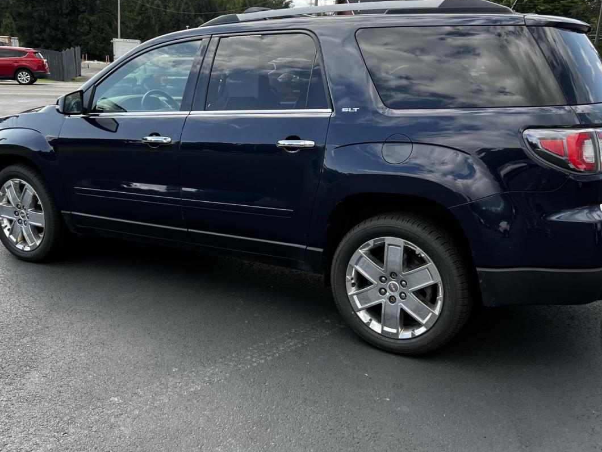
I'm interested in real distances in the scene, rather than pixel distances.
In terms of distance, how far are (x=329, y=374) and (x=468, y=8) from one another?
2.14 m

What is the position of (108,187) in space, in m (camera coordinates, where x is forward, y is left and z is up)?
(4.70, 1.39, 0.28)

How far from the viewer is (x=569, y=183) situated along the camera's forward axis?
311cm

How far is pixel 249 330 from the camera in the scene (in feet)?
13.2

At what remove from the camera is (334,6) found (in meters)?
4.14

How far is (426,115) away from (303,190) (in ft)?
2.77

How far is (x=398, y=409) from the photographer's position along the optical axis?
3099 millimetres

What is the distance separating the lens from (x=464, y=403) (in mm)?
3153

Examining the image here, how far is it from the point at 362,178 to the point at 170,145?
57.9 inches

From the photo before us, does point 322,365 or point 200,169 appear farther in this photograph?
point 200,169

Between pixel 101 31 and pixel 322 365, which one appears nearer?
pixel 322 365

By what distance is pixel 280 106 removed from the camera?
3.95m

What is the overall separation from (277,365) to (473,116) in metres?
1.70

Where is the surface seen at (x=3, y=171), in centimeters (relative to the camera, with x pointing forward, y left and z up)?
(529, 241, 44)

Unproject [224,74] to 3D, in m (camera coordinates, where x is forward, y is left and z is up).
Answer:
(4.24, 0.50, 0.99)

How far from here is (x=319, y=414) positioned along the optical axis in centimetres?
305

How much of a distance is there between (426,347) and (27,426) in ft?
6.69

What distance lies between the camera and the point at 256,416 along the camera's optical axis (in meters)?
3.04

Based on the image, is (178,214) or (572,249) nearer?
(572,249)

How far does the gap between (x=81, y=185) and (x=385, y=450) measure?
316cm

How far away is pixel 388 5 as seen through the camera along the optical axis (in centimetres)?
384

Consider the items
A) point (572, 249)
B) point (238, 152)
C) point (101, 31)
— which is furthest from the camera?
point (101, 31)

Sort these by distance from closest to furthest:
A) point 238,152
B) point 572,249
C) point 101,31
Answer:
point 572,249, point 238,152, point 101,31
